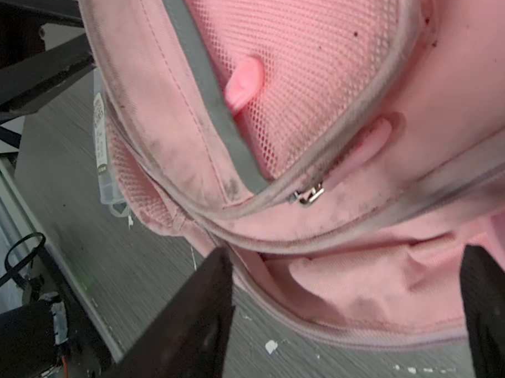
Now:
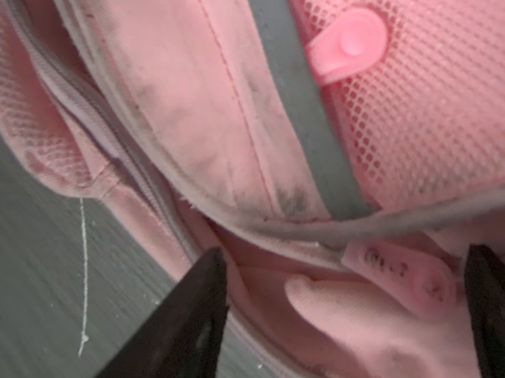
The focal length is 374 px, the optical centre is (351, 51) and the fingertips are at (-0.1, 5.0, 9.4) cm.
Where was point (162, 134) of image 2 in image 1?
[165, 168]
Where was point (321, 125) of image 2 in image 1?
[235, 135]
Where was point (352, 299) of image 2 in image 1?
[327, 266]
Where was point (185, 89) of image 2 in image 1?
[174, 137]
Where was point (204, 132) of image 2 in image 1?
[187, 161]
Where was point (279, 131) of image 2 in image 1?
[216, 146]
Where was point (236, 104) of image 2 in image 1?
[201, 138]
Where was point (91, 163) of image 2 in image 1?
[170, 210]
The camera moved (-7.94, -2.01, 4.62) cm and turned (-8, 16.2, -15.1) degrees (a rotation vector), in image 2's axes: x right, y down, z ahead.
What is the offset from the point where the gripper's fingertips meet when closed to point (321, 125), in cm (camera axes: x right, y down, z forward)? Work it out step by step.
Same point in image 1: (235, 135)
Lens distortion: small
Corrected for the turn = (235, 135) rotated by (8, -16.2, 15.1) degrees = (94, 38)
Parallax in x = 94 − 321 = -227 px
Pixels from centre = 94 − 351 = -257 px
Depth = (focal length × move right − pixels from centre × move ahead) ÷ parallax = (374 × (-7.94) − (-257) × 4.62) ÷ (-227) = (-2969.56 − (-1187.34)) ÷ (-227) = -1782.22 ÷ (-227) = 7.9 cm
Right of the camera = (x − centre x) × depth ÷ focal length = (321 − 351) × 7.9 ÷ 374 = -0.6 cm
Down from the camera = (y − centre y) × depth ÷ focal length = (125 − 51) × 7.9 ÷ 374 = 1.6 cm
Offset = (right, down, depth) − fingertips = (-0.6, 1.6, 7.9) − (-0.1, 5.0, 9.4) = (-0.5, -3.4, -1.5) cm
Between the fingers? no
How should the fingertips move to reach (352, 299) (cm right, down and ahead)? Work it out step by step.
Same point in image 1: (327, 266)
Lens distortion: small
Corrected for the turn = (327, 266) rotated by (8, -16.2, 15.1) degrees = (172, 188)
Parallax in x = 172 − 352 = -180 px
Pixels from centre = 172 − 351 = -179 px
Depth = (focal length × move right − pixels from centre × move ahead) ÷ parallax = (374 × (-7.94) − (-179) × 4.62) ÷ (-180) = (-2969.56 − (-826.98)) ÷ (-180) = -2142.58 ÷ (-180) = 11.9 cm
Right of the camera ≈ 0.1 cm
Down from the camera ≈ 7.4 cm
Offset = (right, down, depth) − fingertips = (0.1, 7.4, 11.9) − (-0.1, 5.0, 9.4) = (0.2, 2.4, 2.5) cm
Between the fingers? no
